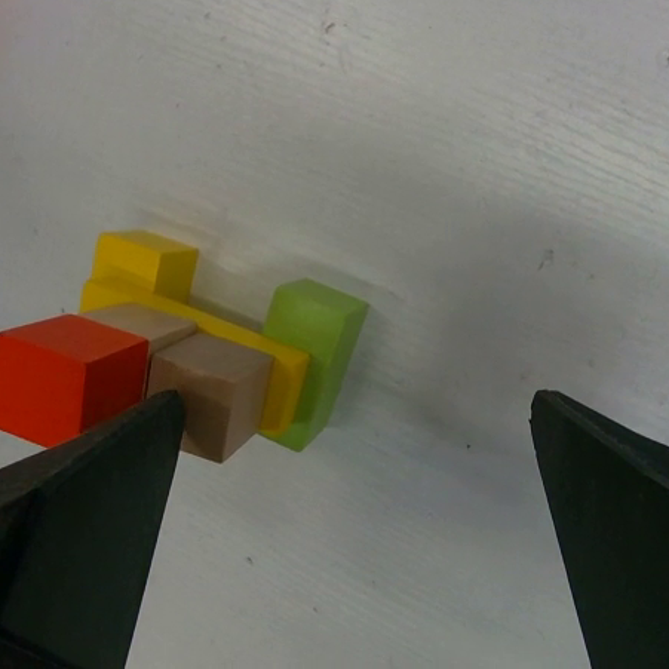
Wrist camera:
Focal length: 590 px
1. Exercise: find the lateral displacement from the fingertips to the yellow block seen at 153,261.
67 mm left
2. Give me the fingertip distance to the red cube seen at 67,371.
~69 mm
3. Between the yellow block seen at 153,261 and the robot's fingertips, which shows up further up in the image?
the yellow block seen at 153,261
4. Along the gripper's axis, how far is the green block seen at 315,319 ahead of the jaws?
~32 mm
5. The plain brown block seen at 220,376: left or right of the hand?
left
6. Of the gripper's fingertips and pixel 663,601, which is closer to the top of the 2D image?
the gripper's fingertips
